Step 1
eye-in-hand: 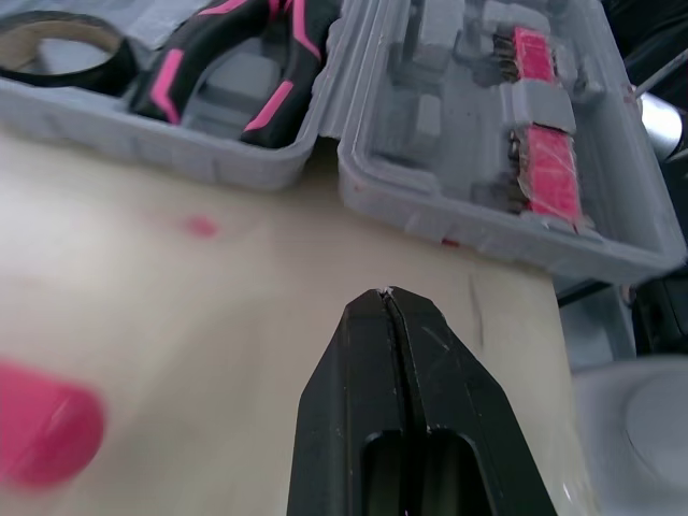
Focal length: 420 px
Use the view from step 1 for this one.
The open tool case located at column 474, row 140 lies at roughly 165mm from the camera.
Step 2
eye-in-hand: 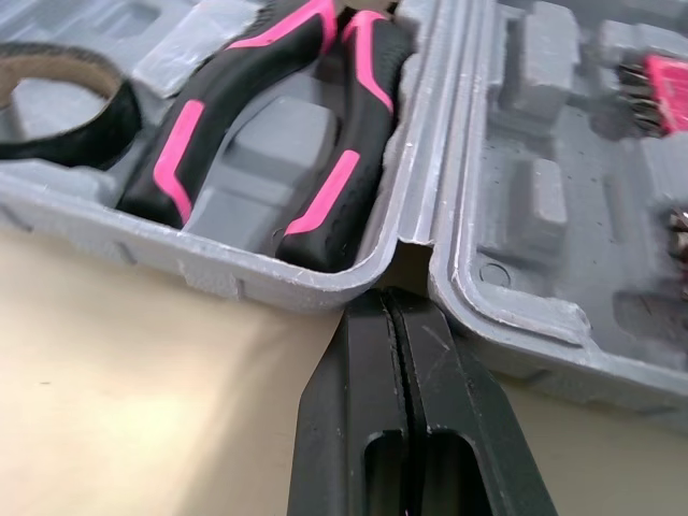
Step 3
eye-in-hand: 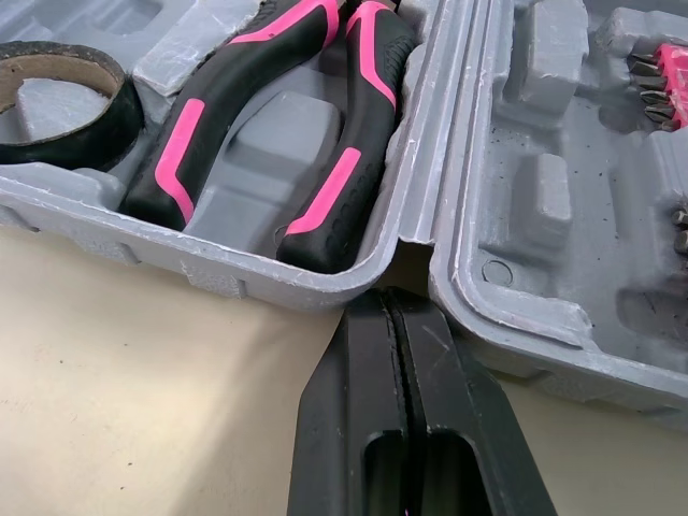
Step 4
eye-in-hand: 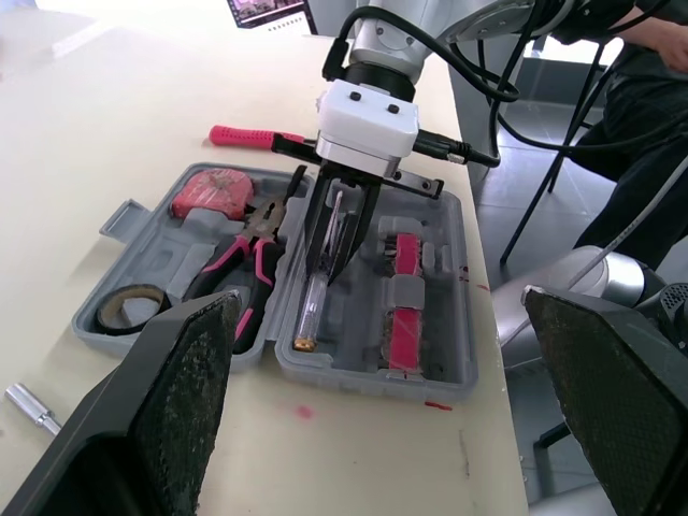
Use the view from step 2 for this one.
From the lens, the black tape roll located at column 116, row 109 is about 102mm away.
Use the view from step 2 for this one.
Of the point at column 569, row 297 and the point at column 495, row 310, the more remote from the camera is the point at column 569, row 297.
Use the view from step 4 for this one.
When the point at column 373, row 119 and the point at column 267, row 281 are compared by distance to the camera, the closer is the point at column 373, row 119.
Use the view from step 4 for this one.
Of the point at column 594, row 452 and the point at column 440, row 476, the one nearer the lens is the point at column 594, row 452.
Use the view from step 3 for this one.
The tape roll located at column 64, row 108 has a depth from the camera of 109mm.
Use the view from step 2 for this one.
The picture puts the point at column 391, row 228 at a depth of 85mm.
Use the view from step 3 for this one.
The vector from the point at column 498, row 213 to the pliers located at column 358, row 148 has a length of 40mm.
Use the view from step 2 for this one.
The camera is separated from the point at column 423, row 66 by 120mm.
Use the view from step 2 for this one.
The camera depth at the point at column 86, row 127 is 95mm.
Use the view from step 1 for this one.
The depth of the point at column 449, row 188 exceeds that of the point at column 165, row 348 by 39mm.
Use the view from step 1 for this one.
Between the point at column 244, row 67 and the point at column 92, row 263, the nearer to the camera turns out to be the point at column 92, row 263.
